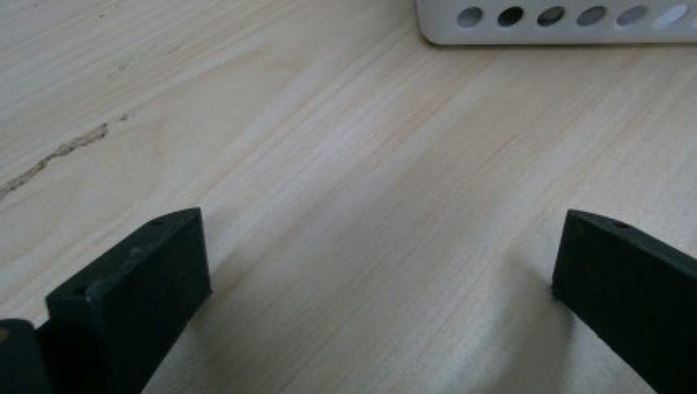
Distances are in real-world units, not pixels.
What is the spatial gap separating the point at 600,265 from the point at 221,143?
109 mm

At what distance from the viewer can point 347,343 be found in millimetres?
91

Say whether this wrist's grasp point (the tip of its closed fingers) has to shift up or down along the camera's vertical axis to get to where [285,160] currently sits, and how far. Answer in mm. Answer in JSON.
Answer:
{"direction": "up", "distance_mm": 19}

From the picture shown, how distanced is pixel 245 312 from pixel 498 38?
0.130 metres

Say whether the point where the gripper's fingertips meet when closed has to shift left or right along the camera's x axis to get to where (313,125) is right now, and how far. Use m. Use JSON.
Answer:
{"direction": "left", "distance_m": 0.022}

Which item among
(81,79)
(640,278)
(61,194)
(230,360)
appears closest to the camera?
(640,278)

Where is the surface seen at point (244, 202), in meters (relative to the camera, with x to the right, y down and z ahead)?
(-0.032, 0.002, 0.108)

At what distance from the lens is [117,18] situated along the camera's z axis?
146 mm

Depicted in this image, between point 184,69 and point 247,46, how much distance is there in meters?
0.025

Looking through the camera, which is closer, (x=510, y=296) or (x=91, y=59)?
(x=510, y=296)

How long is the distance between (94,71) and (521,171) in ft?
0.514

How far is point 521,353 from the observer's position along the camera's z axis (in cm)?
9.0

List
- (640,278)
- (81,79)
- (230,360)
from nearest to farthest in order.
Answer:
1. (640,278)
2. (230,360)
3. (81,79)

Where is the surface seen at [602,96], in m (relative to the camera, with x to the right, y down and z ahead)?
(0.092, -0.037, 0.128)

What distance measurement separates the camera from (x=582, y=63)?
0.136 m

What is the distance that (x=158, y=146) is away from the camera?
0.117 metres

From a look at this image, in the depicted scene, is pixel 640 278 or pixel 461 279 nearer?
pixel 640 278

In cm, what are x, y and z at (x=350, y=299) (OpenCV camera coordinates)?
(0.1, 2.8, 9.6)

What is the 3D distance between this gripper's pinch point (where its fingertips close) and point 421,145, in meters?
0.029

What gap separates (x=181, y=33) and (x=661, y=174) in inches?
7.07

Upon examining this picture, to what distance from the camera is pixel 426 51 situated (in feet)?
0.452

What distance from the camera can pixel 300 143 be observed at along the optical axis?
4.66 inches

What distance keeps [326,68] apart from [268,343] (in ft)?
0.318

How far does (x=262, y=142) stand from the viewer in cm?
11.9

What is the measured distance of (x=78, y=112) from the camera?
0.124 m

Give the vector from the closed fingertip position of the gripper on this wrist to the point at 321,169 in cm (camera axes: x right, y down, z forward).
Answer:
(-1.8, -1.6, 0.0)
